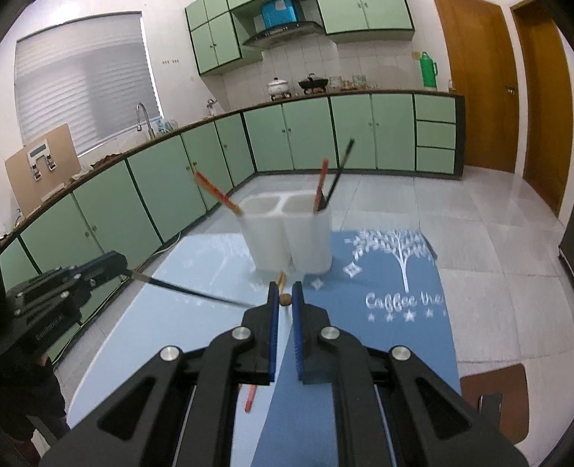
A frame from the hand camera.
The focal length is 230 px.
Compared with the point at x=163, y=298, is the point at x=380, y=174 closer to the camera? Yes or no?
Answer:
No
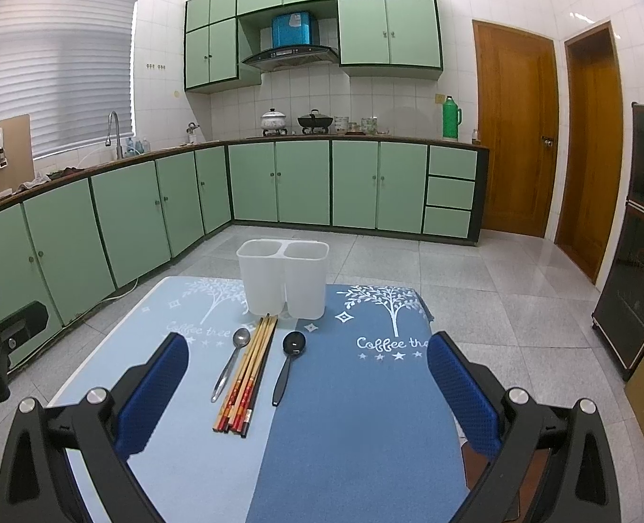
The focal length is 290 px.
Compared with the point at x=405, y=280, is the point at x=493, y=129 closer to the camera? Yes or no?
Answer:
No
